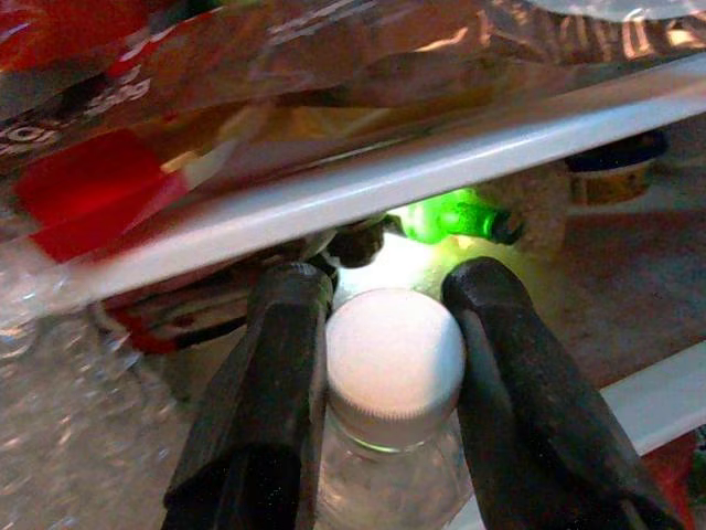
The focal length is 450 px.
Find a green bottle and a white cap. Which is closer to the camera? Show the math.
Green bottle: pixel (457, 212), depth ≈ 41.2 cm
White cap: pixel (395, 350), depth ≈ 7.7 cm
Compare the depths: 7.7 < 41.2
Closer to the camera: white cap
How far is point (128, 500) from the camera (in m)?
0.102
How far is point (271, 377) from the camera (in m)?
0.063
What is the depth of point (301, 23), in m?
0.081
